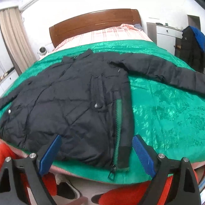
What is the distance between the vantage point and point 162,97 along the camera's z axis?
243 mm

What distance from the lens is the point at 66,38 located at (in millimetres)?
1688

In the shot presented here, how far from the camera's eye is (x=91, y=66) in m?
0.39

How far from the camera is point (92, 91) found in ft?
0.75

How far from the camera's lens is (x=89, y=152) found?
152 mm

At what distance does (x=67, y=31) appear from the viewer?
1.59 meters

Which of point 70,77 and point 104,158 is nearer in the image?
point 104,158

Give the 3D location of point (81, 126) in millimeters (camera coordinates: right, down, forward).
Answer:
(-39, 43, 171)

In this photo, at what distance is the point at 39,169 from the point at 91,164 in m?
0.12

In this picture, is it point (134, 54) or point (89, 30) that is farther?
point (89, 30)

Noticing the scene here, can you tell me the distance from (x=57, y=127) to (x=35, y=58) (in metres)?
2.83

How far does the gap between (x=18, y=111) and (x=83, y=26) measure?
2.03 meters

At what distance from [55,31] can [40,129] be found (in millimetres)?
2326

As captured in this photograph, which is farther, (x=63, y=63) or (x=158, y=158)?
(x=63, y=63)

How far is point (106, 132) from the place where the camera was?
0.556ft

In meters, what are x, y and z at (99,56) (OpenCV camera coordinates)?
(-0.013, -0.249, 0.484)

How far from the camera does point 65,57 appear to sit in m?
0.57
